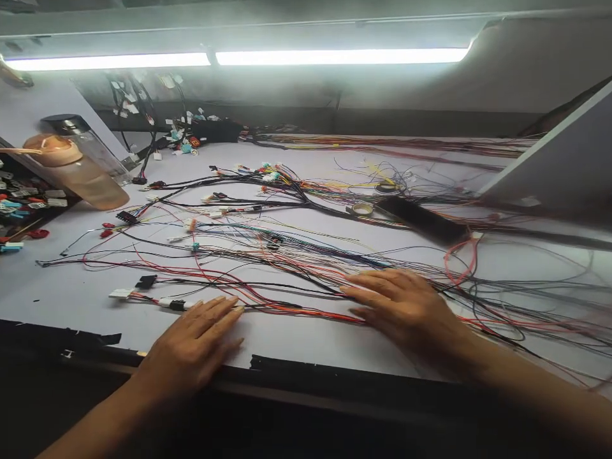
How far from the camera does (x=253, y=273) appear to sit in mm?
330

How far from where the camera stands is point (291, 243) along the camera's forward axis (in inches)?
14.74

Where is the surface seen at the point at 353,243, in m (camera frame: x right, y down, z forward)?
(0.085, 0.035, 0.388)

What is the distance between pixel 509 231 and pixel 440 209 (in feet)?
0.42

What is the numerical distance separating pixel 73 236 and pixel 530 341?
769 millimetres

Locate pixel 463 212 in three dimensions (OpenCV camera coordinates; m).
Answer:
(0.332, -0.051, 0.481)

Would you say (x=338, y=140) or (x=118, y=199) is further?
(x=338, y=140)

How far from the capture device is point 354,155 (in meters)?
0.65

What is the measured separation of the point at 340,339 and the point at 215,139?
0.86m

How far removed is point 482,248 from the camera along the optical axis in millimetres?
425

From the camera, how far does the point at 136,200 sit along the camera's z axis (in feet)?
1.46

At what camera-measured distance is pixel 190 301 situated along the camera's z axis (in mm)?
277

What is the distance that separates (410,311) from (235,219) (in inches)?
14.05

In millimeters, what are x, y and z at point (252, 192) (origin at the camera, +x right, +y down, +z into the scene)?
(-136, -122, 489)

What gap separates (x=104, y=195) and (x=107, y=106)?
395 millimetres

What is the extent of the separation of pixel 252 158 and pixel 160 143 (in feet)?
1.34

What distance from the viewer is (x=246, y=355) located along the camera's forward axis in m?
0.24

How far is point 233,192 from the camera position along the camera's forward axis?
484mm

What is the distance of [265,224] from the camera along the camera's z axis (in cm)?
40.8

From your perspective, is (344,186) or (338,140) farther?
(338,140)
